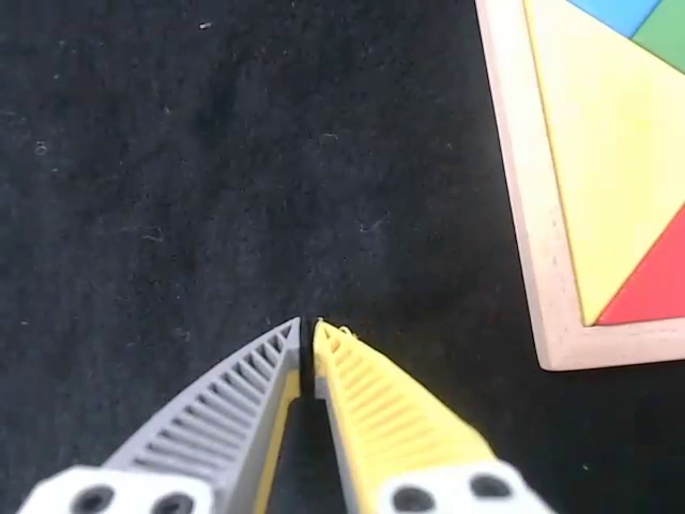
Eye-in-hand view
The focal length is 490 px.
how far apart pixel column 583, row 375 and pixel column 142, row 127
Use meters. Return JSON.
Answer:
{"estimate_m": 0.144}
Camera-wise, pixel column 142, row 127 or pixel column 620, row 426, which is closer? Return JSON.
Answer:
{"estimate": "pixel column 620, row 426"}
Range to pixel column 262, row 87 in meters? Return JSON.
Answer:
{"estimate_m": 0.147}
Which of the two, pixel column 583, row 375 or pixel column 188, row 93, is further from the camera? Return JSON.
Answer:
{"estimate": "pixel column 188, row 93"}
